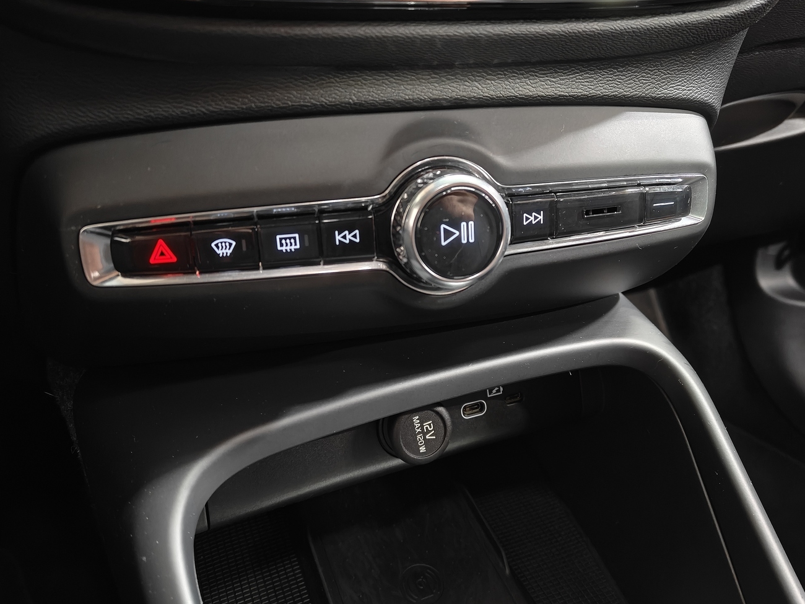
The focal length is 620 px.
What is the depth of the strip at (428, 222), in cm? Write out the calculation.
Opposite edges: (85, 226), (685, 226)
Physical size ≈ 22.1 cm
Apparent size = 685 − 85 = 600 px
Distance = focal length × physical size / apparent size = 620 × 22.1 / 600 = 22.8 cm
